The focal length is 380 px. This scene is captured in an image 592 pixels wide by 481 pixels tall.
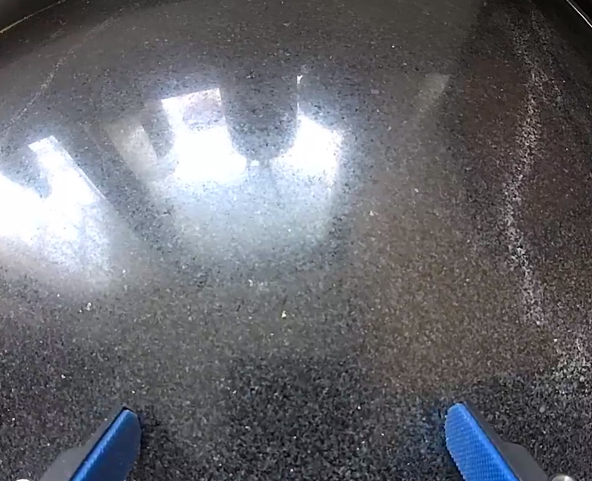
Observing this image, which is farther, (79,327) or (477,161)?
(477,161)

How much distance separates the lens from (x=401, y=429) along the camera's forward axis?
11.6 centimetres

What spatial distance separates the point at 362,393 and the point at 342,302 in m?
0.033

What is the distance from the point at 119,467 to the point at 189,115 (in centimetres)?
14.7

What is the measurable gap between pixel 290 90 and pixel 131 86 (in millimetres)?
85

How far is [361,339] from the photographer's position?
0.128 m

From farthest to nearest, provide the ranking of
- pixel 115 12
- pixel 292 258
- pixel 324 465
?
pixel 115 12 > pixel 292 258 > pixel 324 465

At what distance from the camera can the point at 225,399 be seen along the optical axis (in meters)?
0.120

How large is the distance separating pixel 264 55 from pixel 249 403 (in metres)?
0.166

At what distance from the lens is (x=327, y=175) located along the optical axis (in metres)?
0.153

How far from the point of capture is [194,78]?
0.176m

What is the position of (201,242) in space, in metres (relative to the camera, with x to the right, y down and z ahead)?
(-0.036, 0.000, 0.142)

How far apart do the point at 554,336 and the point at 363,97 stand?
5.44 inches

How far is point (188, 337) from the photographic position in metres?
0.128

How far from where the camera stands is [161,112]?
0.167 m

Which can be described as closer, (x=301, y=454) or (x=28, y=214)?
(x=301, y=454)

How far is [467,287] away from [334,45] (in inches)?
5.62

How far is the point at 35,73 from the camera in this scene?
0.191 meters

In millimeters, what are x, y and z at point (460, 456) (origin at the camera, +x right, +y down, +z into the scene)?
(51, 63, 92)

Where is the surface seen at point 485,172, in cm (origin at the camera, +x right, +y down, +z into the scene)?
(8.7, -3.4, 15.7)

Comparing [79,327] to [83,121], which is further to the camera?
[83,121]

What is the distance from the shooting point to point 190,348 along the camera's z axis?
4.99 inches

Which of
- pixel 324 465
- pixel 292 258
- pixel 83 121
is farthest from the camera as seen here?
pixel 83 121
